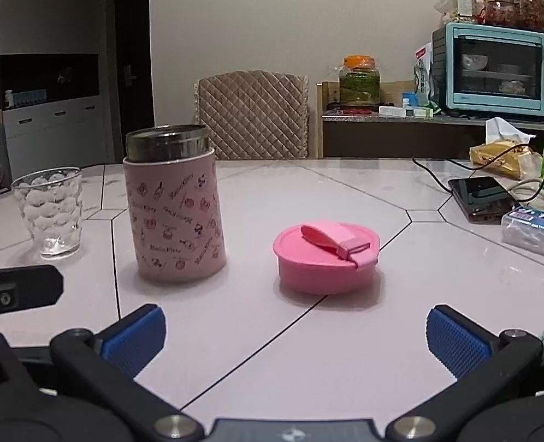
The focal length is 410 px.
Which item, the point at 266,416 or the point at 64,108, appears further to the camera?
the point at 64,108

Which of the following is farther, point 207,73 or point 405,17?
point 207,73

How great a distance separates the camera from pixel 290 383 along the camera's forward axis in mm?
228

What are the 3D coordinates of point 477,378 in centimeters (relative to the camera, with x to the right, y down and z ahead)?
(4.0, 3.1, 6.8)

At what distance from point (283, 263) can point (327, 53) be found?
1.33 metres

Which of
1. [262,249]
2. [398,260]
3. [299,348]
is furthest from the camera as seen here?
[262,249]

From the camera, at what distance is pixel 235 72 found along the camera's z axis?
1421 mm

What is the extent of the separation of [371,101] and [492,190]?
912mm

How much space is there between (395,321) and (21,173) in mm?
2603

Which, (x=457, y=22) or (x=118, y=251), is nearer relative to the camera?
(x=118, y=251)

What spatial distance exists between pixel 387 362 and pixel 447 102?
3.756 feet

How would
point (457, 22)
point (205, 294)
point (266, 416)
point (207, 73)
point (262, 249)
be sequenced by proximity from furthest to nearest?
point (207, 73)
point (457, 22)
point (262, 249)
point (205, 294)
point (266, 416)

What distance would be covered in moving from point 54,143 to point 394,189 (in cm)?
262.2

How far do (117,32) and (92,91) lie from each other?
21.61 inches

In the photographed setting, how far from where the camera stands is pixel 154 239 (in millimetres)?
337

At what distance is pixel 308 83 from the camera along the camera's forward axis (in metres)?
1.50

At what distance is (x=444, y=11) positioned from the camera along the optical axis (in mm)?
1186

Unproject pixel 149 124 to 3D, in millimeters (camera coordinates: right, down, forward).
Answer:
(-1009, -785, 3181)

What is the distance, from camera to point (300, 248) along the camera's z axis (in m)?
0.33

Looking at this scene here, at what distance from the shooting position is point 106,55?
3.00 metres

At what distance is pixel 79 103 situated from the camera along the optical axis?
9.051ft

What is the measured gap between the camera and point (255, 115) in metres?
1.44

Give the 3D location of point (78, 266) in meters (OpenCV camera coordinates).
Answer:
(-0.204, 0.048, 0.394)
